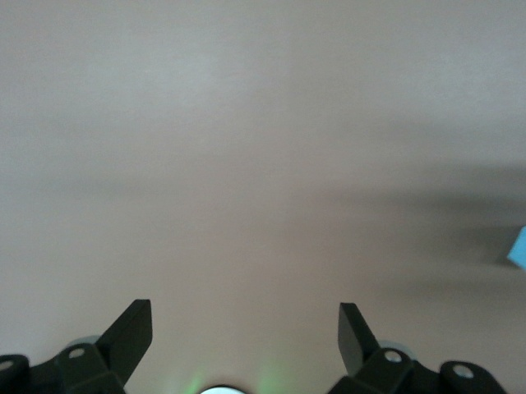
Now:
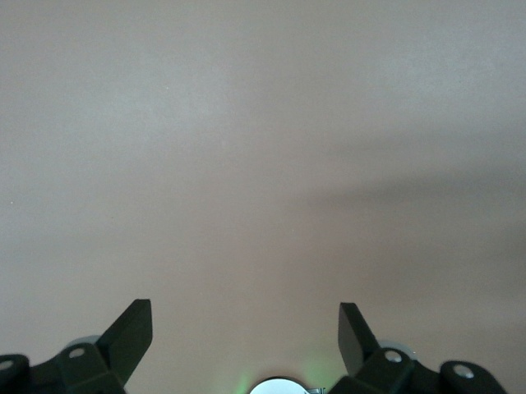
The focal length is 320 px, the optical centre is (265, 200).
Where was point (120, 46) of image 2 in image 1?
[102, 15]
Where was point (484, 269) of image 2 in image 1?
[468, 324]
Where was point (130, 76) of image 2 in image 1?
[110, 51]
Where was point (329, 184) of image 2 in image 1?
[311, 204]
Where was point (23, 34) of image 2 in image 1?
out of view
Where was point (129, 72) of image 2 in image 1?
[109, 46]
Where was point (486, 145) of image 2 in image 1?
[498, 192]
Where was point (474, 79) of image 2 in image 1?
[501, 114]
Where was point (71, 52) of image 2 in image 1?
[48, 14]
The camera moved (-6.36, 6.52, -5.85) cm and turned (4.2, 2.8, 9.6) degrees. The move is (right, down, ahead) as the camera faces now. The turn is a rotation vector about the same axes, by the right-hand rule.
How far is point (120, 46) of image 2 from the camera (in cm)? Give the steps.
Same point in image 1: (102, 15)
Lens distortion: small
Corrected for the turn = (102, 15) rotated by (-4.2, -2.8, -9.6) degrees = (61, 71)
Parallax in x = 61 - 120 = -59 px
Pixels from centre = 61 - 265 = -204 px
Depth = (focal length × move right - pixels from centre × move ahead) / parallax = (320 × (-6.36) - (-204) × (-5.85)) / (-59) = (-2035.2 - 1193.4) / (-59) = -3228.6 / (-59) = 54.7 cm
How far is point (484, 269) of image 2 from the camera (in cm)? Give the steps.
Same point in image 1: (468, 324)
Lens distortion: small
Corrected for the turn = (468, 324) rotated by (-4.2, -2.8, -9.6) degrees = (471, 313)
Parallax in y = 313 - 269 = 44 px
Pixels from centre = 313 - 200 = 113 px
Depth = (focal length × move down - pixels from centre × move ahead) / parallax = (320 × 6.52 - 113 × (-5.85)) / 44 = (2086.4 - (-661.05)) / 44 = 2747.45 / 44 = 62.4 cm
